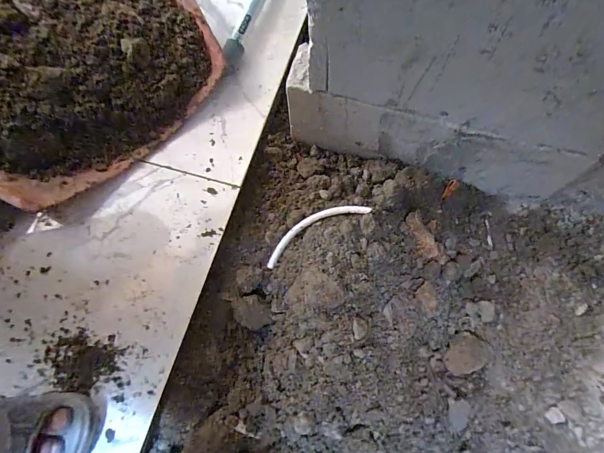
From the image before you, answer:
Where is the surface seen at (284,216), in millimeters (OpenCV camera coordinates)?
(-27, -15, 557)

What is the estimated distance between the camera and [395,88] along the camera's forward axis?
1.402 ft

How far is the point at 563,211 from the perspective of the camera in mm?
548

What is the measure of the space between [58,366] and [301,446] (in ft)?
1.13

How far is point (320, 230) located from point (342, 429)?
0.26 m

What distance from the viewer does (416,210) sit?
1.741 feet

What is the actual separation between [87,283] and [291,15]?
56.5 centimetres

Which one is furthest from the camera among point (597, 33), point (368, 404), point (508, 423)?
point (508, 423)

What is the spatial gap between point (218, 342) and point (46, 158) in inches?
14.79

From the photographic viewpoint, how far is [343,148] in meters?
0.57

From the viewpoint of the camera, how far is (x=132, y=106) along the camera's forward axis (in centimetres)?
56.4

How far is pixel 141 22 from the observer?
21.23 inches

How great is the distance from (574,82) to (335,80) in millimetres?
250

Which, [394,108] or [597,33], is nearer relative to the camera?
[597,33]

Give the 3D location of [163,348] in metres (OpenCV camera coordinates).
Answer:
(-0.188, 0.167, 0.493)

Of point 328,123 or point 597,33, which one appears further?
point 328,123

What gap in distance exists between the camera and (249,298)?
0.53 metres

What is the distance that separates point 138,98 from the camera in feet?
1.85

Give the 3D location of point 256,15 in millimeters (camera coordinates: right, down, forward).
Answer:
(-79, -375, 635)

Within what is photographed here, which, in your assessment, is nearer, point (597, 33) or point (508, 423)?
point (597, 33)

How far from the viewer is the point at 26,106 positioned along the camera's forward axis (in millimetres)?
518

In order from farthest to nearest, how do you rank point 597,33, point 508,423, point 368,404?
point 508,423
point 368,404
point 597,33

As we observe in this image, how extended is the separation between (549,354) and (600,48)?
1.364 feet
